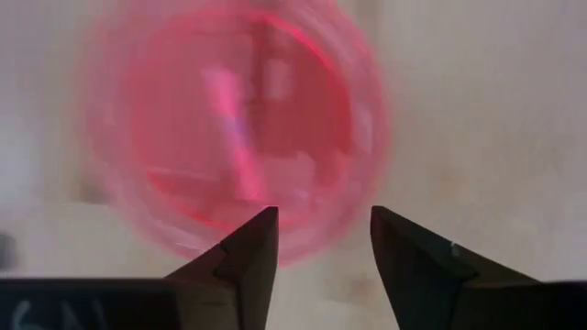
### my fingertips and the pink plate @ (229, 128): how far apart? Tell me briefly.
The gap between the jaw tips and the pink plate @ (229, 128) is about 8.9 centimetres.

